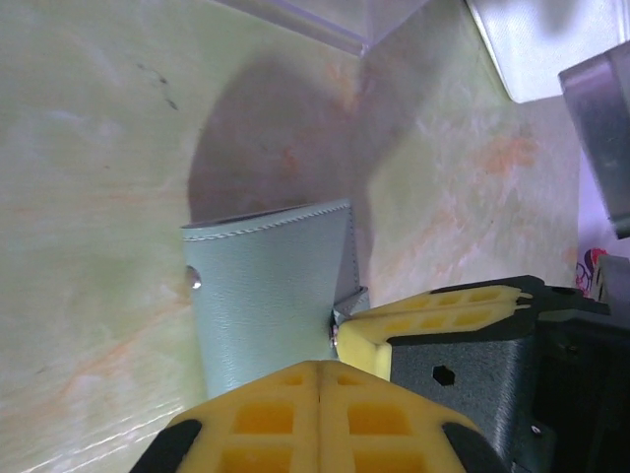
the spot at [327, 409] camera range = 3 inches.
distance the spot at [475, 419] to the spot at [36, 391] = 4 inches.
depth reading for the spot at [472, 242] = 11 inches.
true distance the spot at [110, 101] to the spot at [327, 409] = 4 inches.
